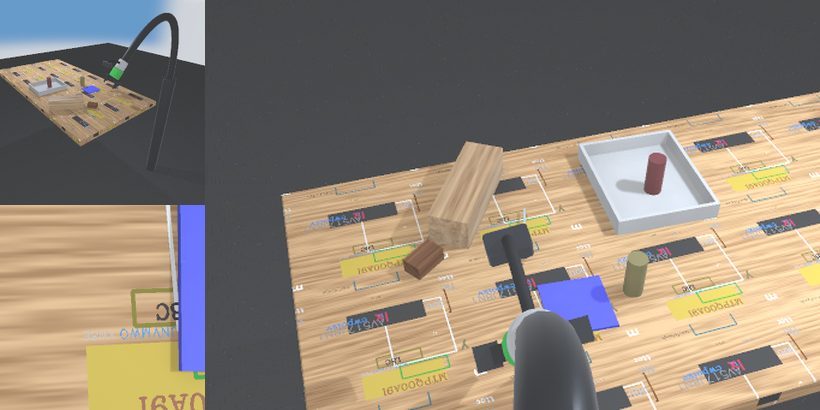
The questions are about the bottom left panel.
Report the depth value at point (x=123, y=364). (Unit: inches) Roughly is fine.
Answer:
Roughly 7 inches.
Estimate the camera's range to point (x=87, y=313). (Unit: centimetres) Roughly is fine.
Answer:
Maybe 17 centimetres.
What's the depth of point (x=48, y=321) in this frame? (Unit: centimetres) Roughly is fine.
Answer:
Depth: 17 centimetres.
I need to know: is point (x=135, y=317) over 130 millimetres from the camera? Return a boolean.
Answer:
True
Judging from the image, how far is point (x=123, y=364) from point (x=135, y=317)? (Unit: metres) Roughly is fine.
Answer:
roughly 0.02 metres
